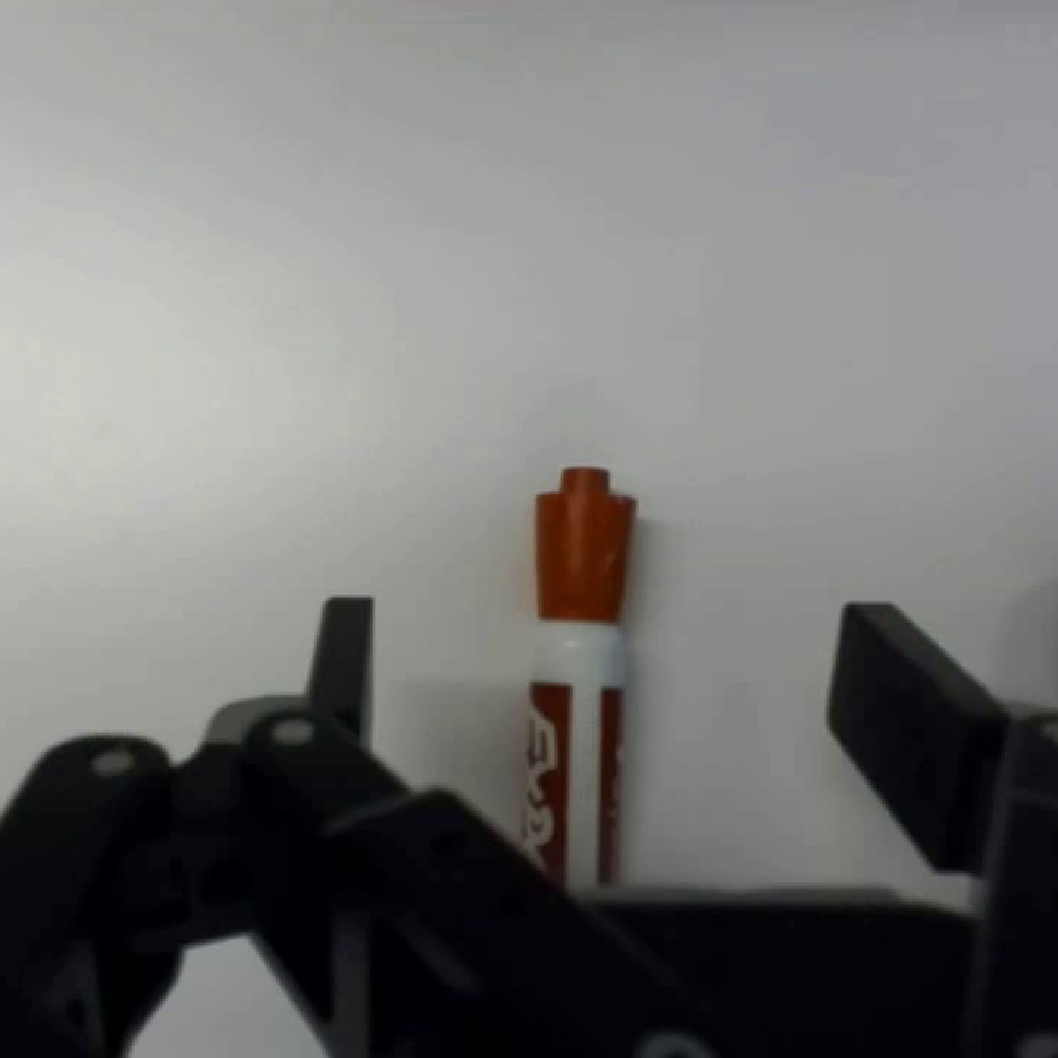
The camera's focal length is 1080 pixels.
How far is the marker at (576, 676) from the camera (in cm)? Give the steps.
Real span ≈ 1.6 cm
Edge pixels: (534, 674), (624, 679)
Apparent span = √((624 - 534)² + (679 - 674)²) = 90 px
Depth = focal length × real span / apparent span = 1080 × 1.6 / 90 = 19.2 cm
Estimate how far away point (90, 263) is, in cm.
21.1
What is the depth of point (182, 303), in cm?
21.1
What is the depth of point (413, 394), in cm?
21.0
